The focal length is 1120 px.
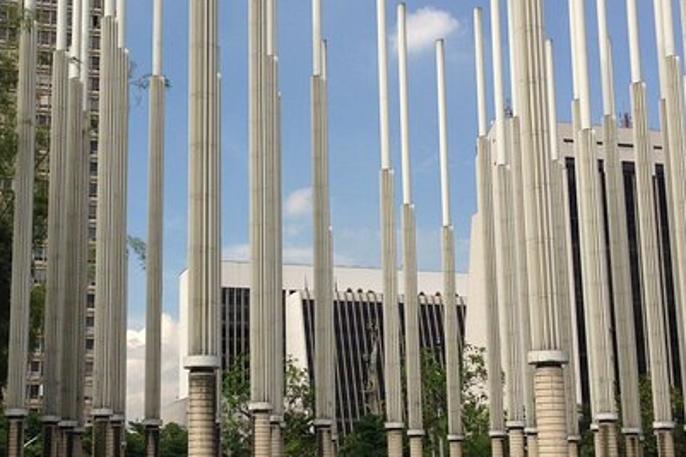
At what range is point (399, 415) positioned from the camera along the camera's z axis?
139 feet

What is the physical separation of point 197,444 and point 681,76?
953 inches

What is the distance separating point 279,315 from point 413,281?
34.1ft

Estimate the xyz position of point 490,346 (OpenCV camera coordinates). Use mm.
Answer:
(5834, 4703, 45161)

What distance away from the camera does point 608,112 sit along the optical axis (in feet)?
138

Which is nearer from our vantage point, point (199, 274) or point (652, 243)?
point (199, 274)

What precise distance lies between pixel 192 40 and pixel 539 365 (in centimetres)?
913

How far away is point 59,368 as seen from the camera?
3380 cm

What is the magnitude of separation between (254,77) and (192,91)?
1048 centimetres

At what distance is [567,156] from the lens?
78812mm

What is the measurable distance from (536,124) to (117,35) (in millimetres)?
20284

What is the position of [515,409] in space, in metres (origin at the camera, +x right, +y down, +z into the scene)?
(6.64, 7.00, 43.78)

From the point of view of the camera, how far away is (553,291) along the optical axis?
20441 millimetres

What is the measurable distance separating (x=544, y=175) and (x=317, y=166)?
60.1ft

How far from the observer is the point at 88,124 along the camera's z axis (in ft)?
125

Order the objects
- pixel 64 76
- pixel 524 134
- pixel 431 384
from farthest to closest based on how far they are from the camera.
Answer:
pixel 431 384, pixel 64 76, pixel 524 134

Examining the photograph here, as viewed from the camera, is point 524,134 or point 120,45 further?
point 120,45

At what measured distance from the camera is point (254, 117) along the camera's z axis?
32216 mm

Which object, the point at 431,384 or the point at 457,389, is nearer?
the point at 457,389

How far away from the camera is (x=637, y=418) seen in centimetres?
4116

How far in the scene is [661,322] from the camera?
39.4 meters

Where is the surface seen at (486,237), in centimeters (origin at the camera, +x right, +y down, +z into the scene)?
(580, 35, 4598)

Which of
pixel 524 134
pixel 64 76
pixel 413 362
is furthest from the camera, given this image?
pixel 413 362
